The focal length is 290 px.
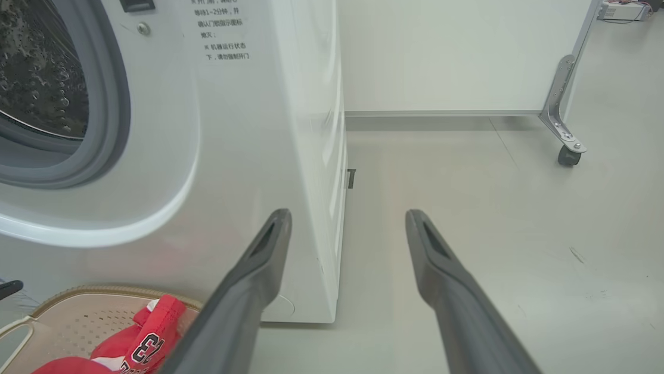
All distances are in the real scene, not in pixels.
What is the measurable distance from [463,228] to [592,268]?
0.739ft

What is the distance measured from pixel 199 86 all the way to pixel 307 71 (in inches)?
3.54

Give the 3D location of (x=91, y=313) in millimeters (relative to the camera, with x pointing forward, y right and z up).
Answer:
(396, -335, -176)

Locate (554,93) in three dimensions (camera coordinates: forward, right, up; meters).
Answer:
(0.762, 0.592, 0.249)

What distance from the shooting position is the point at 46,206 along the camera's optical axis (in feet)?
1.05

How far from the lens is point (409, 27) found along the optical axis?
700 millimetres

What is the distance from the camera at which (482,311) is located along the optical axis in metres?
0.07

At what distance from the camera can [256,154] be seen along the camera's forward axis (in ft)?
0.76

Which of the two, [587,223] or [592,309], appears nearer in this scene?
[592,309]

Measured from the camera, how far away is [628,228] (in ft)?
1.83

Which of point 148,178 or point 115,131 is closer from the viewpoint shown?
point 115,131

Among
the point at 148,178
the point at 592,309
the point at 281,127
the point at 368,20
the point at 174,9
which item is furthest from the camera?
the point at 368,20

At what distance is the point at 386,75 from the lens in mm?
788

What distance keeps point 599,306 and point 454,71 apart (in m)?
0.59

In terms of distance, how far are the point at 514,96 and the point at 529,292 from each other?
0.55 meters

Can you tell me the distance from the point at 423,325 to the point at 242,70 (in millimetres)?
438

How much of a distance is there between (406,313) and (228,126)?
1.321 feet

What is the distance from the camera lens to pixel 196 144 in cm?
23.4

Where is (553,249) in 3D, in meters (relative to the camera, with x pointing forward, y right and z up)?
(0.540, 0.418, -0.119)

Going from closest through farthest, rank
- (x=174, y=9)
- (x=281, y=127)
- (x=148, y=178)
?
(x=174, y=9), (x=281, y=127), (x=148, y=178)

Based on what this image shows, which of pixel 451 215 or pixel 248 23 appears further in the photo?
pixel 451 215

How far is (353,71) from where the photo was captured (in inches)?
31.00

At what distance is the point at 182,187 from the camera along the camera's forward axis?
0.27m
